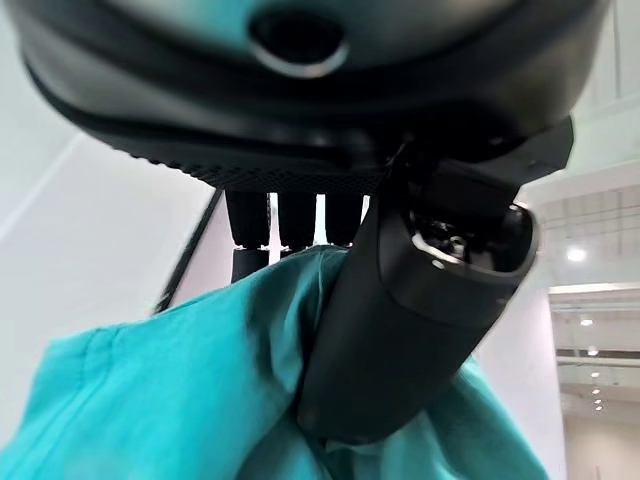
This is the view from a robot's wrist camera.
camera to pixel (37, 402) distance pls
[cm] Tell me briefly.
The depth is 8.7 cm.
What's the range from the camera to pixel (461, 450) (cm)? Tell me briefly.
Its depth is about 8.6 cm.
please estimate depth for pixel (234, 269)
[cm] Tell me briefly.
The camera is 13.1 cm from pixel (234, 269).
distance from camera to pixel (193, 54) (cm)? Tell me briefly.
Pixel (193, 54) sits about 4.5 cm away.
